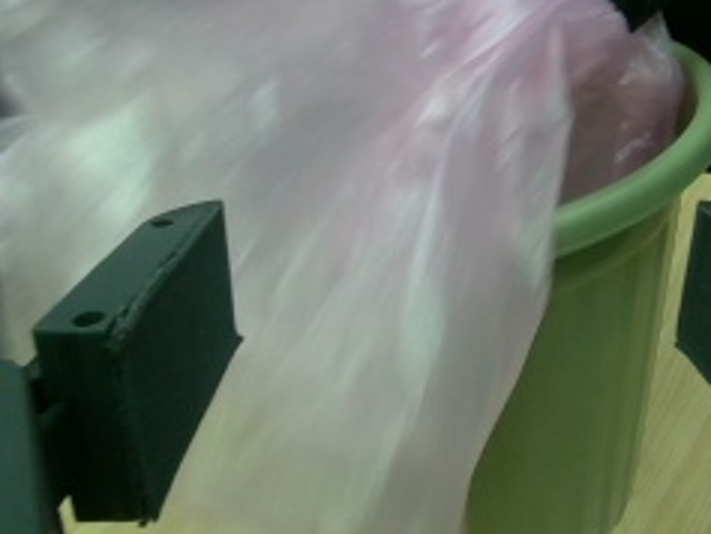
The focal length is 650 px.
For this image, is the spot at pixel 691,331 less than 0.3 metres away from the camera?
yes

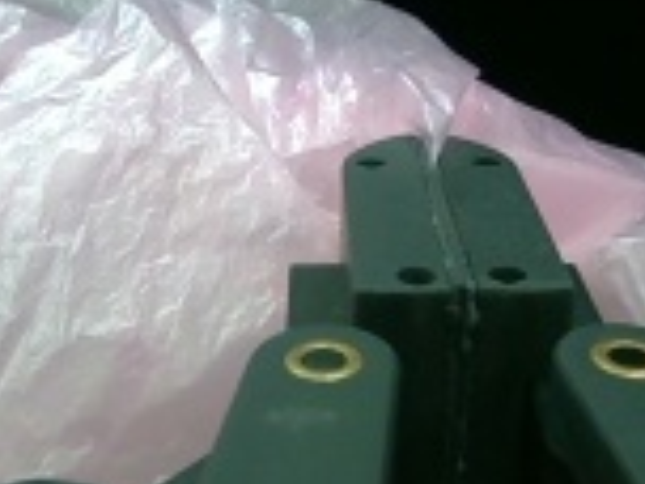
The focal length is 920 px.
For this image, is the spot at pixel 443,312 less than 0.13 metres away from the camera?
yes

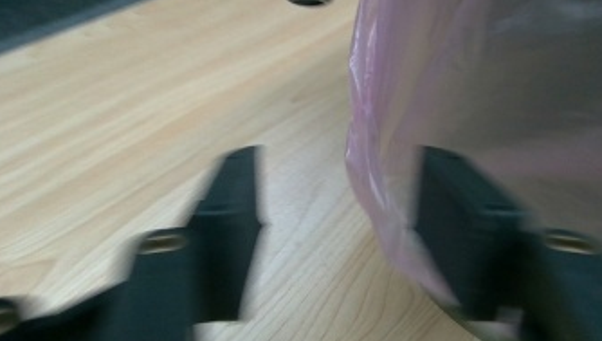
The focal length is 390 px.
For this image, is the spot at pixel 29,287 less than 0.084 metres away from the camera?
no

